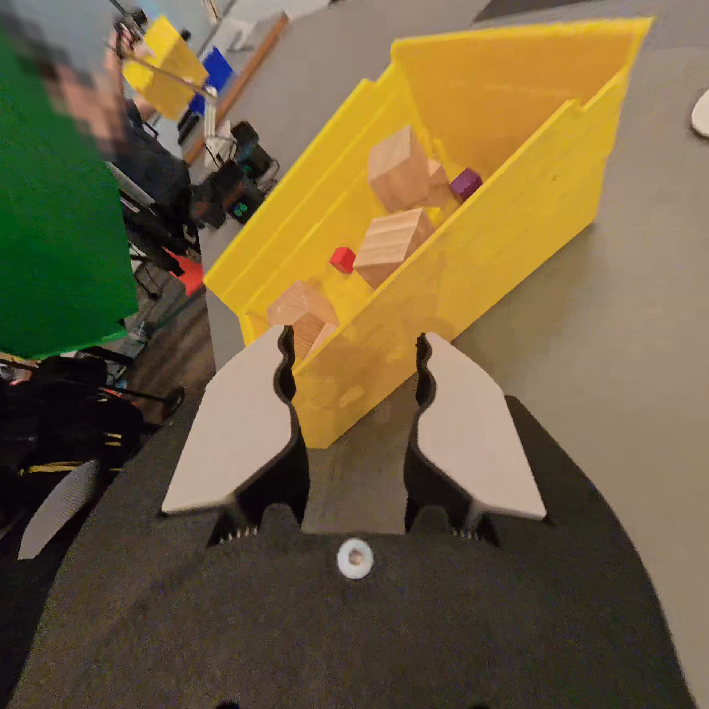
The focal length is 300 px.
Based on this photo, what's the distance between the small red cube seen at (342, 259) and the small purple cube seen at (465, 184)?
~132 mm
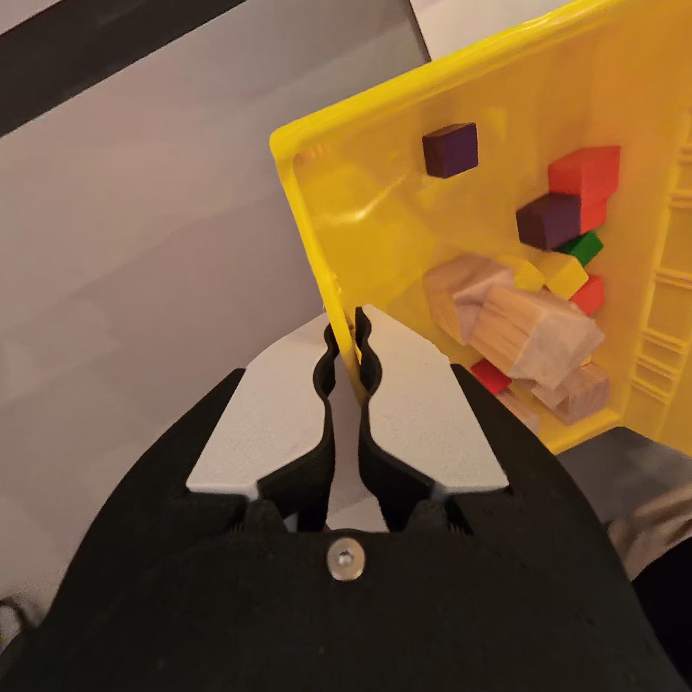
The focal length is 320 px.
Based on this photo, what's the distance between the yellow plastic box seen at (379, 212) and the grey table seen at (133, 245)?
~195 mm
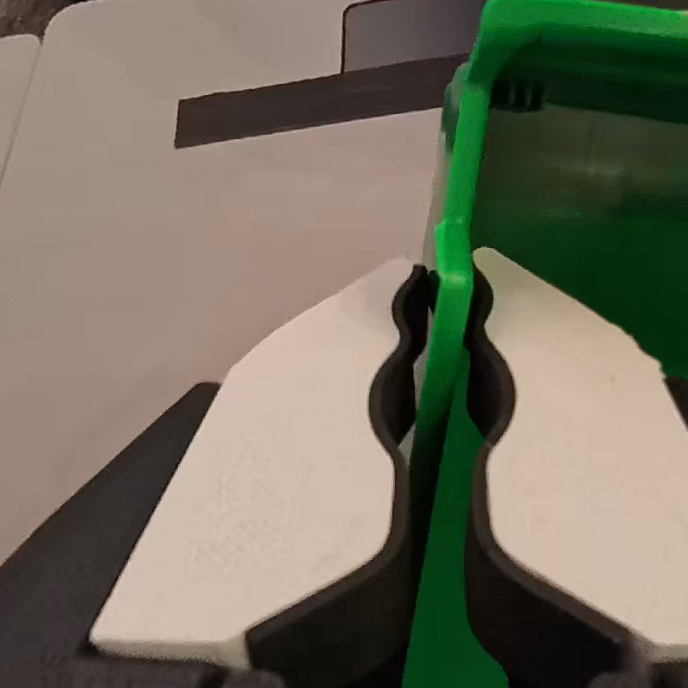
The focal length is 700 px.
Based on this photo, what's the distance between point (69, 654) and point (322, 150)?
~459 mm
